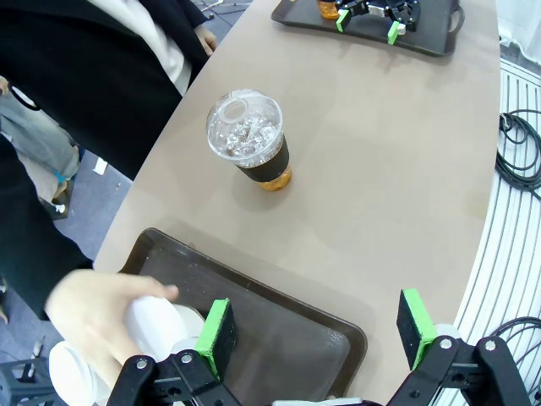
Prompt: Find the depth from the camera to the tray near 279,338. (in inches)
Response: 15.7 inches

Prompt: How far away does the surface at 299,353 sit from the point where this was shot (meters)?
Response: 0.385 meters

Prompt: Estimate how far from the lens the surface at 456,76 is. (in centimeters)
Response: 44.8 centimeters

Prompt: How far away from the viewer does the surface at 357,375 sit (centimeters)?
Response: 35.9 centimeters

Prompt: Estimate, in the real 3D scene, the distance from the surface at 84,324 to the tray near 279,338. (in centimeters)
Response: 25.8 centimeters

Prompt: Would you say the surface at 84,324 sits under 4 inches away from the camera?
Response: no

